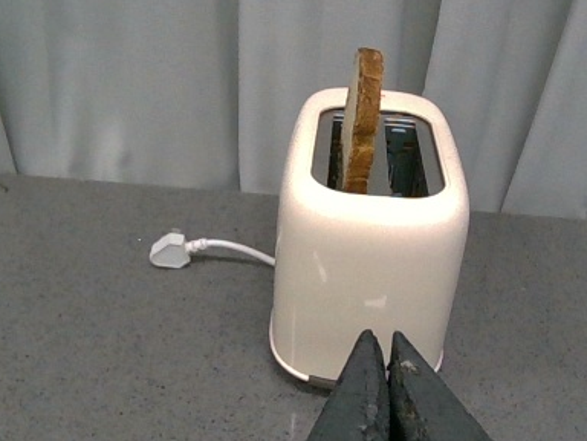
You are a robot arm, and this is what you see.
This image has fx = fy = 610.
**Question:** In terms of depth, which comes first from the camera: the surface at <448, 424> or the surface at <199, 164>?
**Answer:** the surface at <448, 424>

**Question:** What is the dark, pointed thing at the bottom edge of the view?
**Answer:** The robot's gripper fingers

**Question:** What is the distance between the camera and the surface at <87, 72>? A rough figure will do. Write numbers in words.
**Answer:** sixty-eight centimetres

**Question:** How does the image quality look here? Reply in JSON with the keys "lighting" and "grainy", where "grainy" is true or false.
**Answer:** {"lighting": "dim and even", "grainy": true}

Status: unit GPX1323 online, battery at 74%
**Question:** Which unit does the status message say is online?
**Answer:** GPX1323

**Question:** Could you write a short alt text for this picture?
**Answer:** A slice of bread sticks out of a cream-coloured toaster on a speckled grey surface, with a pale curtain behind it.

